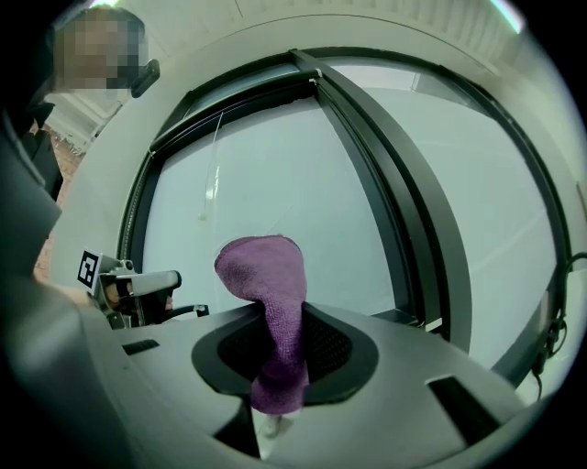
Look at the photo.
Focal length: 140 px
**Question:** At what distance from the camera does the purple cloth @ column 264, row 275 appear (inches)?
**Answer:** ~3.8 inches

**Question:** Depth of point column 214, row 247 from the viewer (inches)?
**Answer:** ~13.6 inches

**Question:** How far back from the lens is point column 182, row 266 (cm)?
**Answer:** ~36.2 centimetres

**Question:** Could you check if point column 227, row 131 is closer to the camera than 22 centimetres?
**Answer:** no

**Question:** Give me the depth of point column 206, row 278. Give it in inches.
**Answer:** ~13.0 inches

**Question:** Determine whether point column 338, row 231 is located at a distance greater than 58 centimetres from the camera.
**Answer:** no

